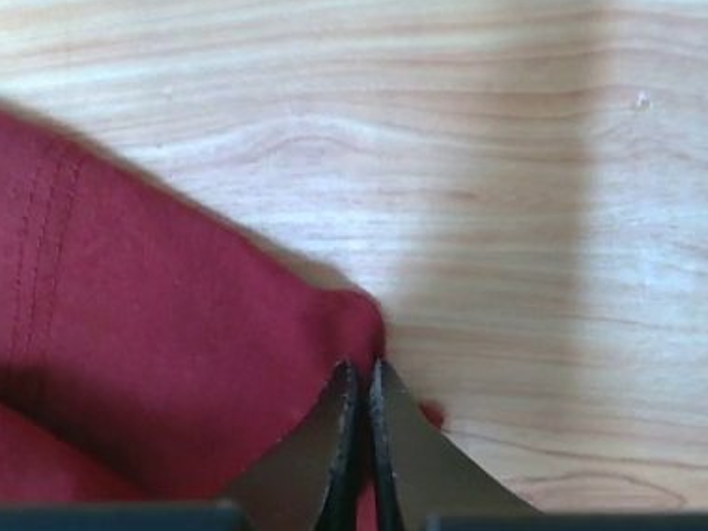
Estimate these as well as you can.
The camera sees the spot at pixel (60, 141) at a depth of 14.8 cm.
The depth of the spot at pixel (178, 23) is 13.6 cm.
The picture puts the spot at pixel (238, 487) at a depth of 8.7 cm.
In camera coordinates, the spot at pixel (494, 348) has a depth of 14.2 cm.
